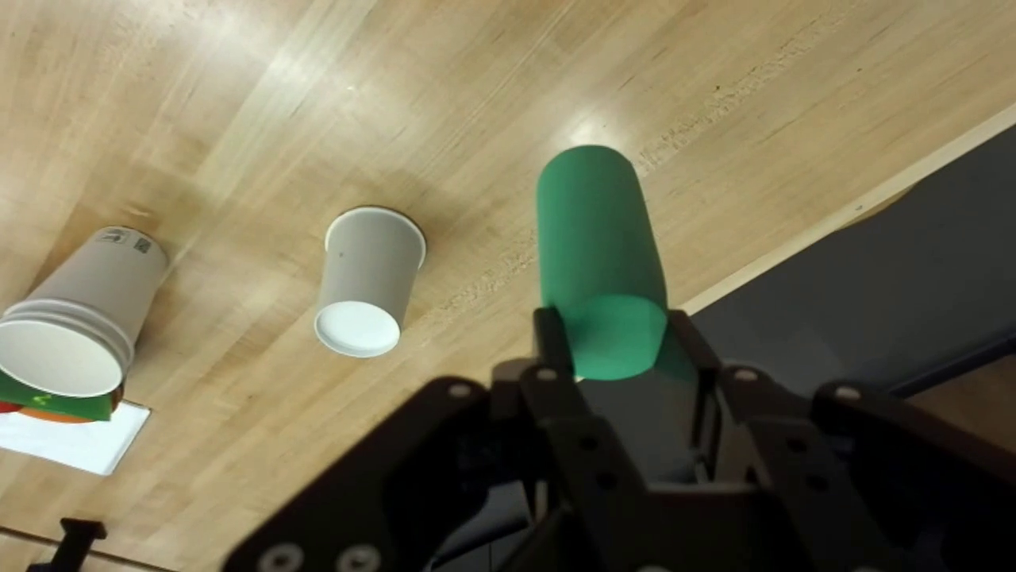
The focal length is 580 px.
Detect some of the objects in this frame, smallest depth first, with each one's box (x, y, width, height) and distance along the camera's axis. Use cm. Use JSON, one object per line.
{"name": "white paper cup", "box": [0, 226, 168, 171], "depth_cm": 37.7}
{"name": "white paper cup", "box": [314, 207, 111, 151], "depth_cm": 41.2}
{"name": "green snack packet", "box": [0, 370, 113, 51], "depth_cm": 47.8}
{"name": "white paper sheet", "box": [0, 402, 150, 73], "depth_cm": 66.2}

